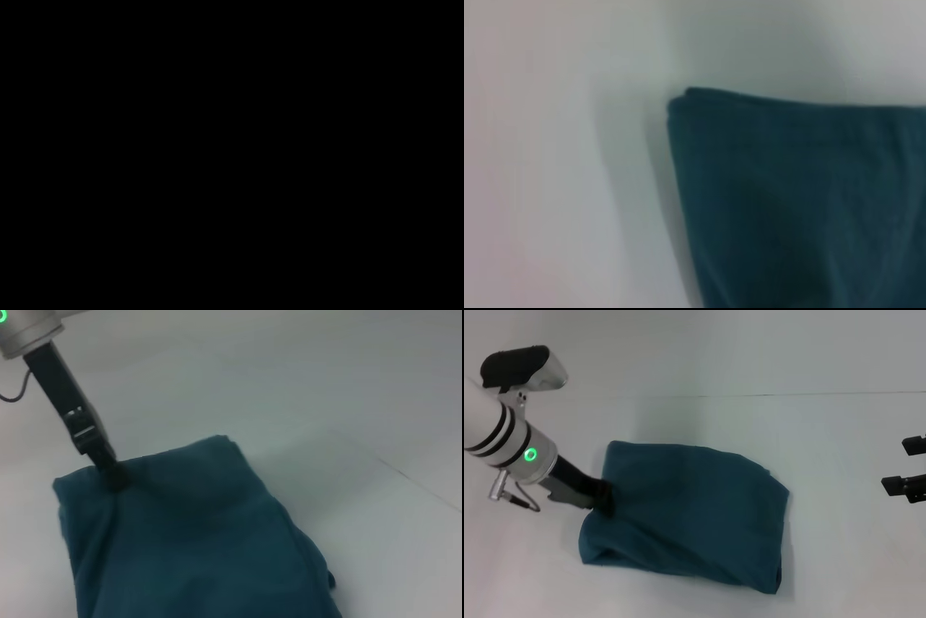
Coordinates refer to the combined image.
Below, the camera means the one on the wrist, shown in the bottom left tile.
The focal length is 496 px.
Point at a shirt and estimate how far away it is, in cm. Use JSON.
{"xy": [197, 575], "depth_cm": 42.6}
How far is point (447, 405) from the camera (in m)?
0.638
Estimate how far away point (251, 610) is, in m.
0.398
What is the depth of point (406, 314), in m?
0.833
